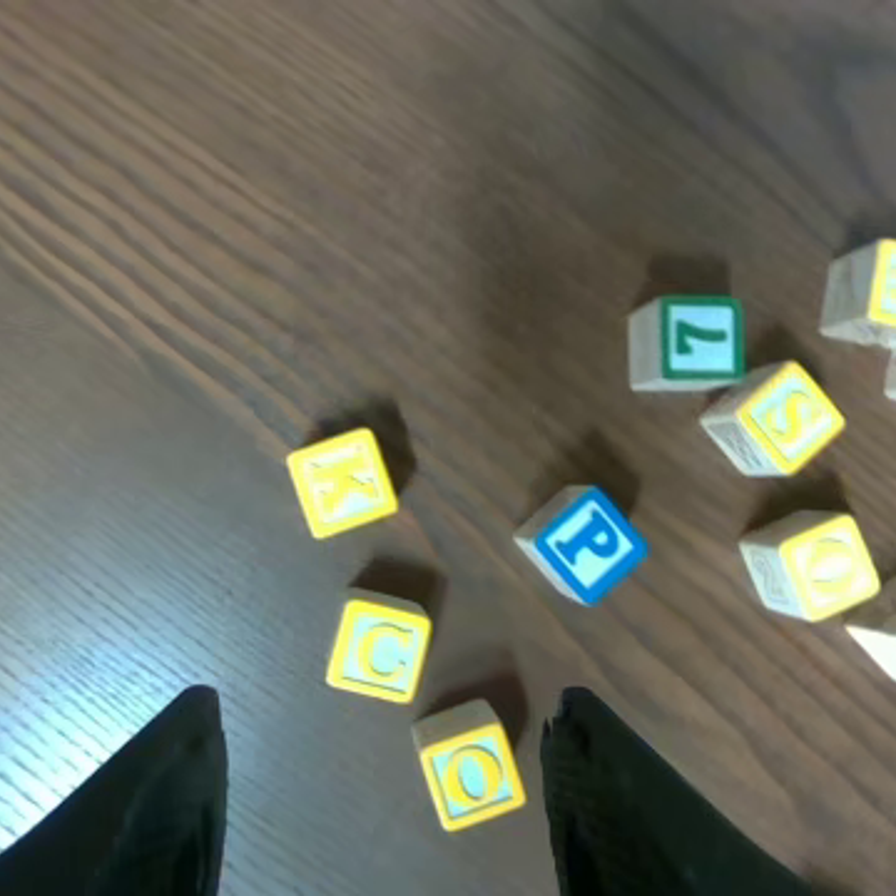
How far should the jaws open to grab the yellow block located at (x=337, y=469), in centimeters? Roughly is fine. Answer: About 3 cm.
